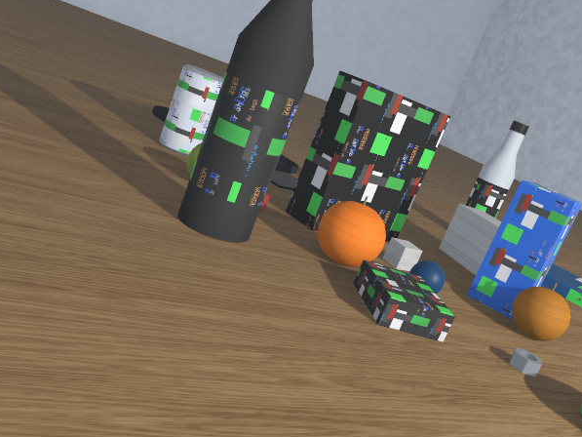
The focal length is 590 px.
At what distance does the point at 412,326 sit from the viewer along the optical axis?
0.52m

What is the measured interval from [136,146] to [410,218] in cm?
51.3

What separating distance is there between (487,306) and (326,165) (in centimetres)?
26.2

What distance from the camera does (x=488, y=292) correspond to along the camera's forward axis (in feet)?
2.28

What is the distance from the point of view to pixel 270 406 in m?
0.34

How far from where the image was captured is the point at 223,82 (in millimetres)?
558

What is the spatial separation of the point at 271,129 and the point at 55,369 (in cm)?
31.2

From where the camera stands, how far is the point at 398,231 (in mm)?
829

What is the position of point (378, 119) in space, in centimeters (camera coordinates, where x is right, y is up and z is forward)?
(10.8, 12.2, 71.8)

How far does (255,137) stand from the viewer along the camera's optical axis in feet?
1.80

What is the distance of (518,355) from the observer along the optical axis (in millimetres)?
533

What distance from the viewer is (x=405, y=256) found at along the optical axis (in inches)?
27.75

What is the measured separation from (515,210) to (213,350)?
44.7cm

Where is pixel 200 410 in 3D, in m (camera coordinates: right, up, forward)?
(-0.047, -0.100, 0.310)

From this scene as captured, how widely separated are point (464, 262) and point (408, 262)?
7.12 inches

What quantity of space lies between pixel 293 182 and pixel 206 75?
22.6 centimetres

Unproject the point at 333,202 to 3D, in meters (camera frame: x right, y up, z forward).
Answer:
(0.054, 0.020, 0.734)

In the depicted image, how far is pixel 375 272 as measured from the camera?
55.8 centimetres
